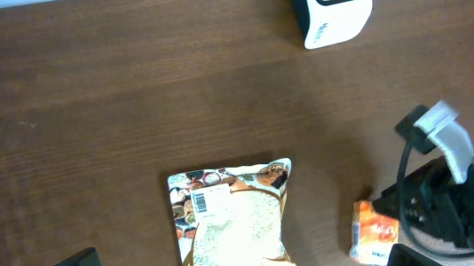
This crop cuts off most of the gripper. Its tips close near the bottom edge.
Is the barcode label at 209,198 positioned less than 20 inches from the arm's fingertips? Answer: yes
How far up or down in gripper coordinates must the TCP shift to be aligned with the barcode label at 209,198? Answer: down 5.0 inches
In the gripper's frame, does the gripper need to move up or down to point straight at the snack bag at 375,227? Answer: down
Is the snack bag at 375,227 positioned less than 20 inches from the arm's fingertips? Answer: yes
